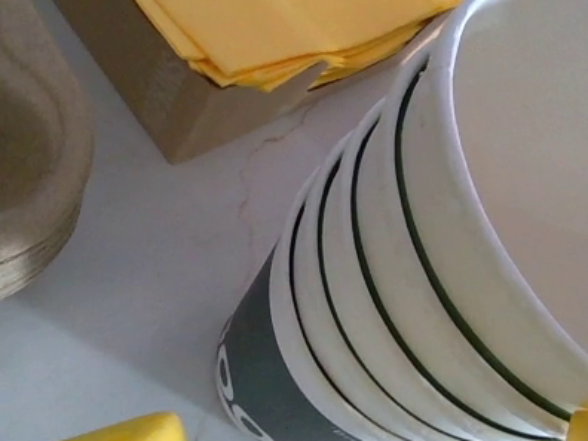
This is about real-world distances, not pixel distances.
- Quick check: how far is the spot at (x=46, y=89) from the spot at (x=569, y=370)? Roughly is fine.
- around 14 cm
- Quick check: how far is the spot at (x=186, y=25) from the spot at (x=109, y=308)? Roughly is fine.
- around 11 cm
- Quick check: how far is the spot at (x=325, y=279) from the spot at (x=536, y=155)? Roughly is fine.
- around 5 cm
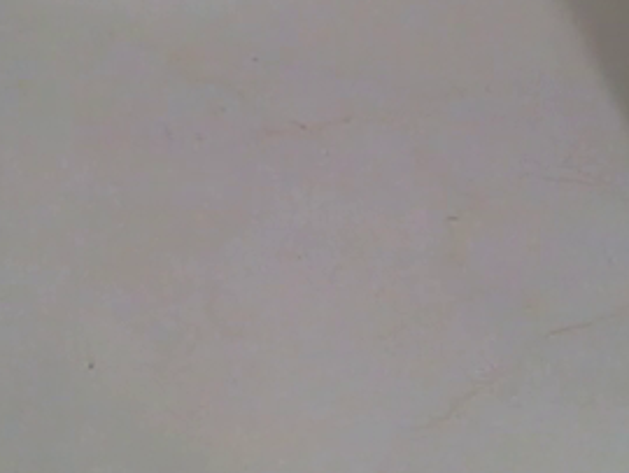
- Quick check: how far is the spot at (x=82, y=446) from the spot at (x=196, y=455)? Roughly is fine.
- around 3 cm
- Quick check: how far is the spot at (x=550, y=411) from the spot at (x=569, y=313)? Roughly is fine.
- around 3 cm
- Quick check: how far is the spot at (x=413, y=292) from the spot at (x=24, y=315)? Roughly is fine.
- around 11 cm
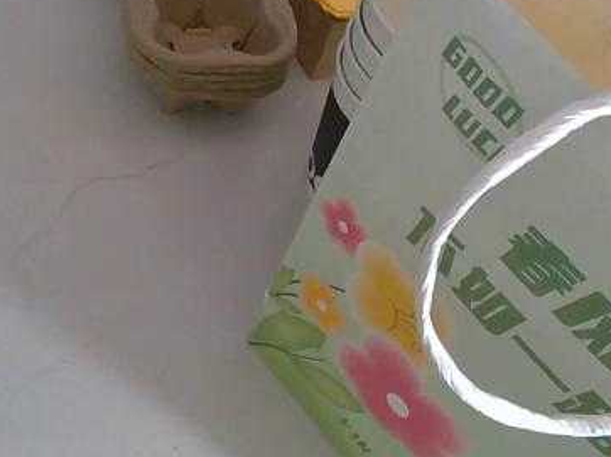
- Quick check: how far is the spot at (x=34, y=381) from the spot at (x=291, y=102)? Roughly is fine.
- around 26 cm
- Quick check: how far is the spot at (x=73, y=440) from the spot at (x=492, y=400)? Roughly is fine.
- around 26 cm
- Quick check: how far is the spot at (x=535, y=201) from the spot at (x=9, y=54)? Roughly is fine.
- around 39 cm
